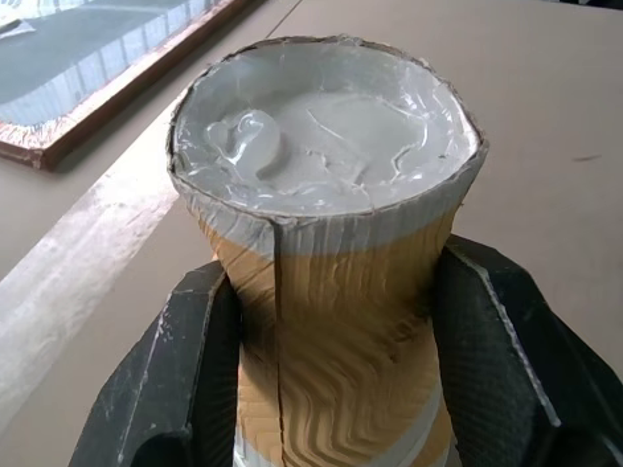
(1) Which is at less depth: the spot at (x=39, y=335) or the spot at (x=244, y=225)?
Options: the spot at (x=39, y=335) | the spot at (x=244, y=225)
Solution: the spot at (x=244, y=225)
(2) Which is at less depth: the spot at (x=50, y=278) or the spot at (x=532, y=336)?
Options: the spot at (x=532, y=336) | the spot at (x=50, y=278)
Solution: the spot at (x=532, y=336)
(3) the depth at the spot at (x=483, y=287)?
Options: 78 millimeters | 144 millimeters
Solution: 78 millimeters
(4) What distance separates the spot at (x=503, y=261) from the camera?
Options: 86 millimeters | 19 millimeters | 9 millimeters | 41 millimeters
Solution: 86 millimeters
